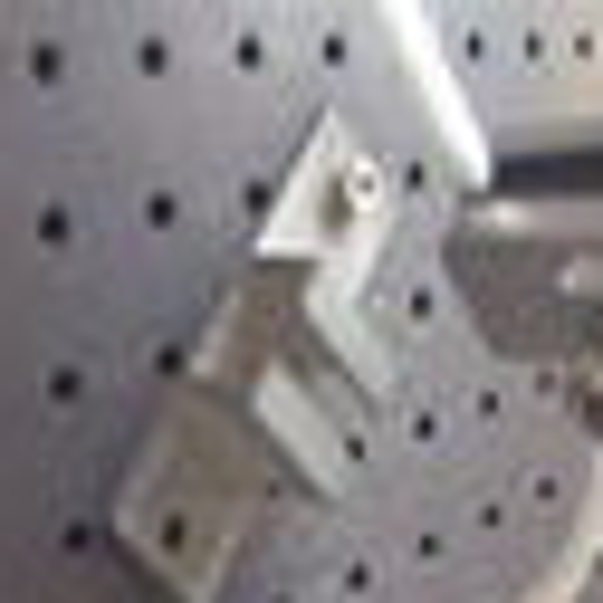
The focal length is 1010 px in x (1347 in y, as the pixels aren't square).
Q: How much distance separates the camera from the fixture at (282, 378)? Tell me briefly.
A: The depth is 7.9 inches.
